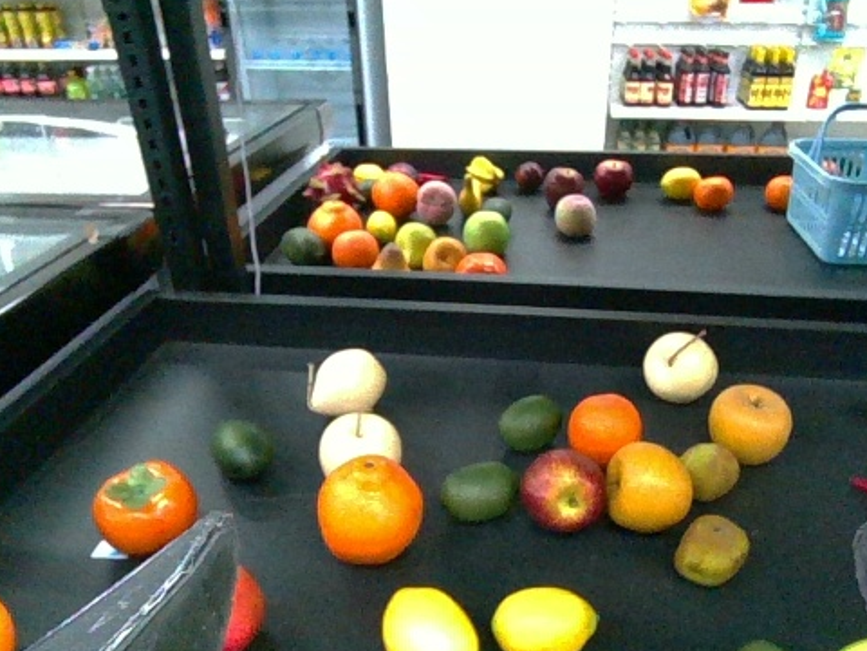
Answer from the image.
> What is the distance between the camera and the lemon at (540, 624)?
0.558 m
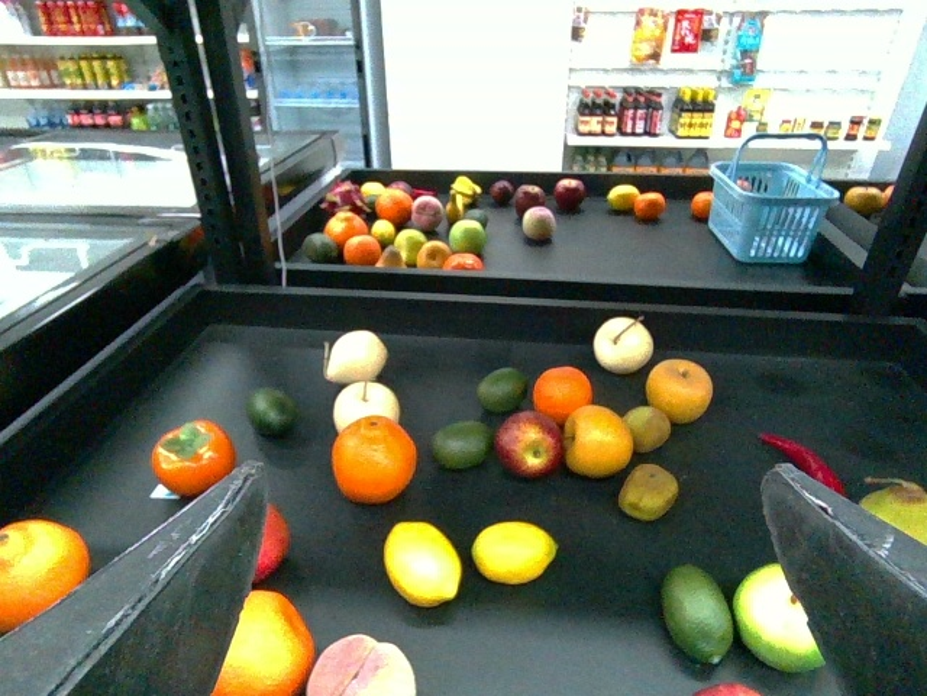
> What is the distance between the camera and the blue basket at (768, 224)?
1.358 m
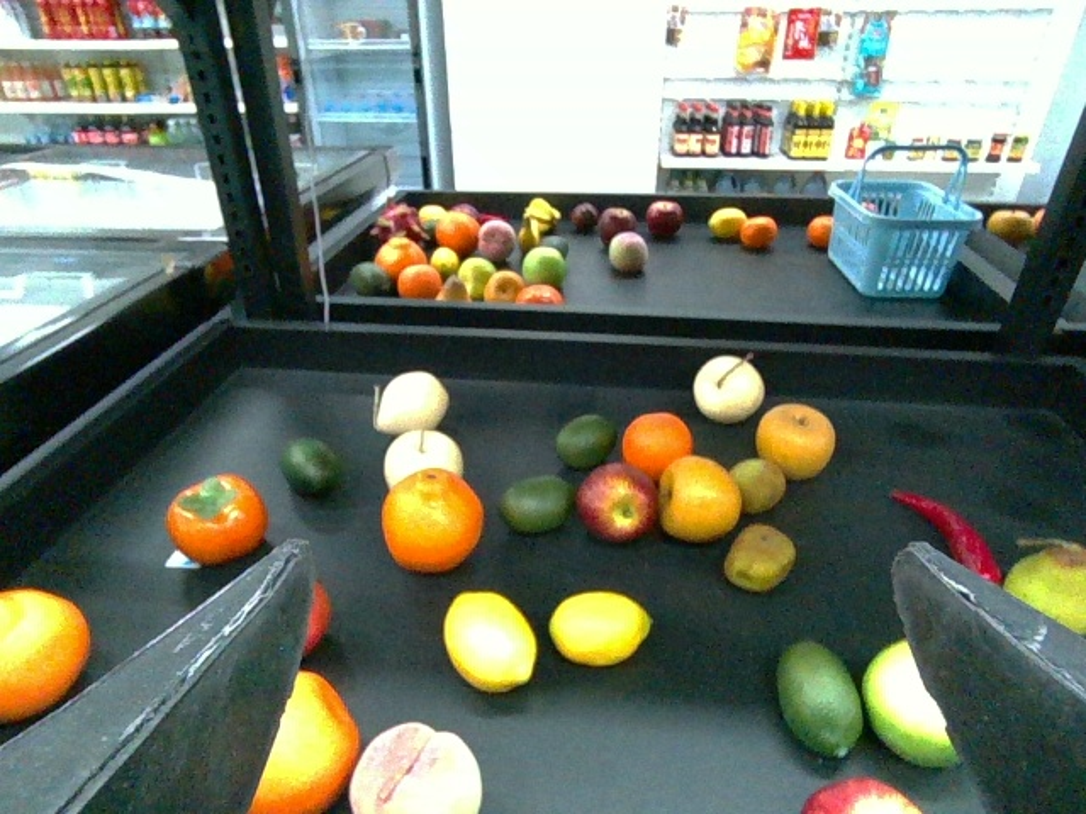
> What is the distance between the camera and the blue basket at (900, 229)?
1.329 m
